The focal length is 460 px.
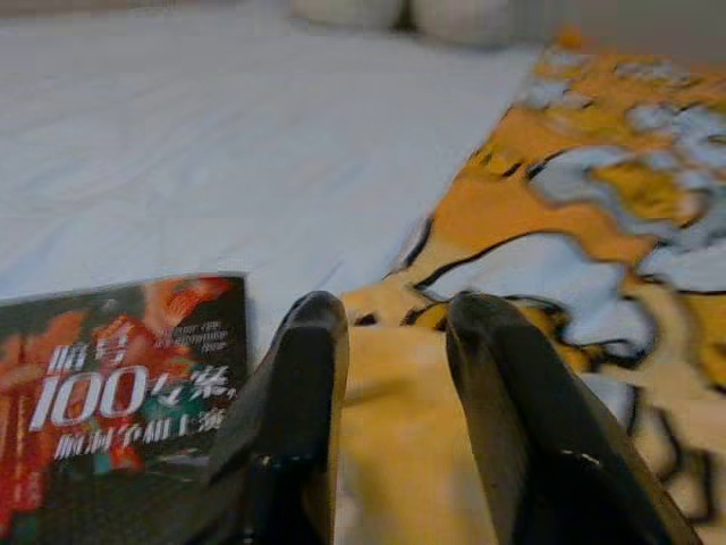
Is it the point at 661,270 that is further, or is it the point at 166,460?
the point at 661,270

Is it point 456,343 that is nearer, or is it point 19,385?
point 456,343

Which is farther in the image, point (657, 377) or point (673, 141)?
point (673, 141)

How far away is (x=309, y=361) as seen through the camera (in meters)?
0.07

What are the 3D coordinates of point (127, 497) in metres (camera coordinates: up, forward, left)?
(-0.081, 0.160, 0.083)

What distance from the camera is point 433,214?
0.33 meters

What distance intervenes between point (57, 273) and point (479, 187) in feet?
0.97

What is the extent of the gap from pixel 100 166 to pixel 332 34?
61.8cm

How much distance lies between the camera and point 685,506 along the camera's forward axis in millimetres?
132

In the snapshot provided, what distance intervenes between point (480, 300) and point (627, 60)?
939 millimetres

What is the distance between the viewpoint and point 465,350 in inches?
3.65

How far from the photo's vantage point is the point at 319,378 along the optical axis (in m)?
0.07

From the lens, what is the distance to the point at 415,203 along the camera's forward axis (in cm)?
35.9

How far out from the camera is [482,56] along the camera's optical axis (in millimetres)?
820

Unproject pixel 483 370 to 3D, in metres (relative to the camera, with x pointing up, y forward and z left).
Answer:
(-0.018, 0.079, -0.021)

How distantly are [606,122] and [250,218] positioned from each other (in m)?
0.44

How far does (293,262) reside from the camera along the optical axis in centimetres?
28.7

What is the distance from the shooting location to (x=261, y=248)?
29.8 cm

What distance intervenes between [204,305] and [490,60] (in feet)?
2.49

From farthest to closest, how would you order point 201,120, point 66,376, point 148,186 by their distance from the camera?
point 201,120 > point 148,186 > point 66,376

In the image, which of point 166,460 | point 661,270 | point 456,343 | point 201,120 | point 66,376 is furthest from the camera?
point 201,120

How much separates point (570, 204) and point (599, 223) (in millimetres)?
29

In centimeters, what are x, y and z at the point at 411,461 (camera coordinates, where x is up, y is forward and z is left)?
(-5.9, 13.9, -1.5)
